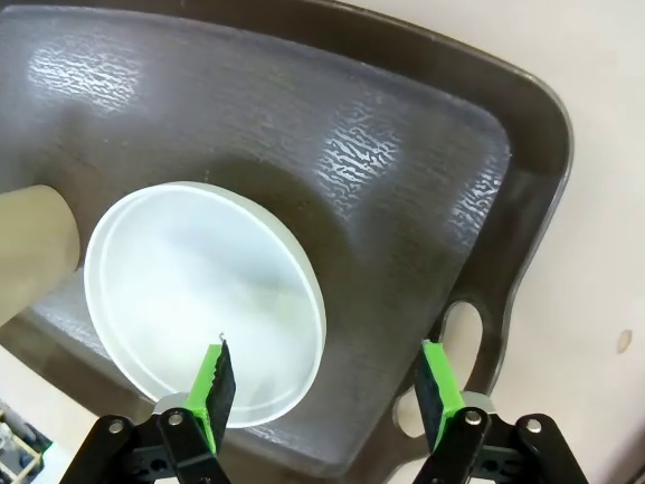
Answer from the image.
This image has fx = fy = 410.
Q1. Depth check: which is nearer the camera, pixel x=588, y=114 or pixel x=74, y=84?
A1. Pixel x=588, y=114

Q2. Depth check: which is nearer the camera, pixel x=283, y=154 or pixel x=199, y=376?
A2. Pixel x=199, y=376

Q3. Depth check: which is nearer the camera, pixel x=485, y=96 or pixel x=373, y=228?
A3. Pixel x=485, y=96

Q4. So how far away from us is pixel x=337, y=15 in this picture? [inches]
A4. 5.6 in

